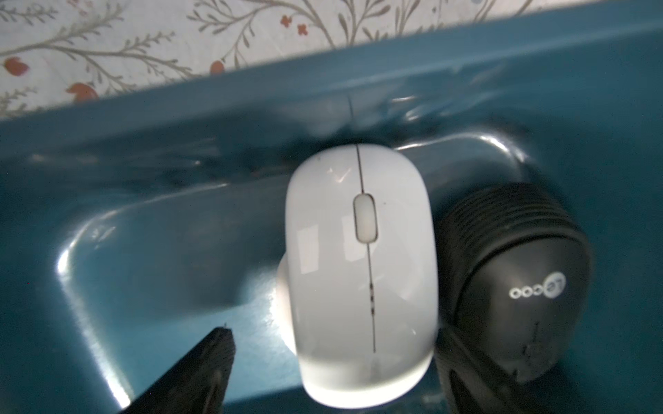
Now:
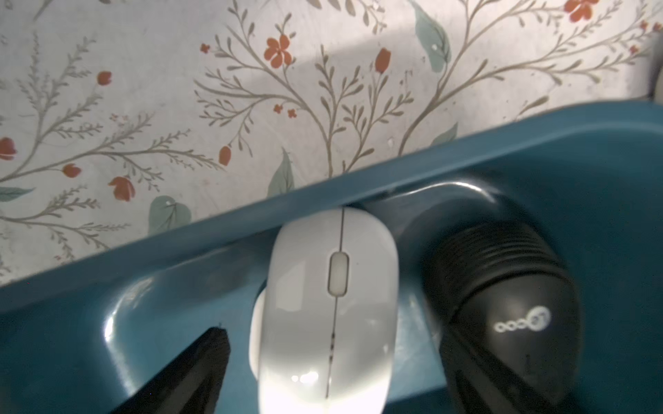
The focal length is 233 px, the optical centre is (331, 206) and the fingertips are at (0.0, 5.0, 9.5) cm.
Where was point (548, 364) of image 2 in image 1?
[552, 332]
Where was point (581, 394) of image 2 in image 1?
[568, 363]
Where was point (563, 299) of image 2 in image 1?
[580, 266]
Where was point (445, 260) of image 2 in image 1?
[460, 221]
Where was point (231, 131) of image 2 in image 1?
[226, 43]
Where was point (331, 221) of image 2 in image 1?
[347, 160]
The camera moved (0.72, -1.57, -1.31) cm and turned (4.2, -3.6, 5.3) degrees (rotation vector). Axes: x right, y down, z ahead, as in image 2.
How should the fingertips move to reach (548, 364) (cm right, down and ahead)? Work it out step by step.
In image 1: (552, 332)
Lens distortion: small
Without the rotation = (552, 332) rotated by (-4.2, 3.6, -5.3) degrees = (605, 340)
Shift in x = 605 − 548 = 57 px
Pixels from centre = 605 − 331 = 274 px
Depth = (focal length × move right − pixels from centre × move ahead) ÷ shift = (233 × 0.72 − 274 × (-1.31)) ÷ 57 = (167.76 − (-358.94)) ÷ 57 = 526.7 ÷ 57 = 9.2 cm
Right of the camera ≈ 8.7 cm
Down from the camera ≈ 5.9 cm
Offset = (right, down, depth) − fingertips = (8.7, 5.9, 9.2) − (0.0, 5.0, 9.5) = (8.7, 0.9, -0.3) cm
Between the fingers? no
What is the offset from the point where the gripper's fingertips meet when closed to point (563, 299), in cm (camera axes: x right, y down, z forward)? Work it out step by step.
In image 1: (580, 266)
Lens distortion: small
Without the rotation = (580, 266) rotated by (-4.2, 3.6, -5.3) degrees = (625, 263)
Shift in x = 625 − 563 = 62 px
Pixels from centre = 625 − 331 = 294 px
Depth = (focal length × move right − pixels from centre × move ahead) ÷ shift = (233 × 0.72 − 294 × (-1.31)) ÷ 62 = (167.76 − (-385.14)) ÷ 62 = 552.9 ÷ 62 = 8.9 cm
Right of the camera ≈ 9.0 cm
Down from the camera ≈ 3.3 cm
Offset = (right, down, depth) − fingertips = (9.0, 3.3, 8.9) − (0.0, 5.0, 9.5) = (9.0, -1.7, -0.6) cm
Between the fingers? no
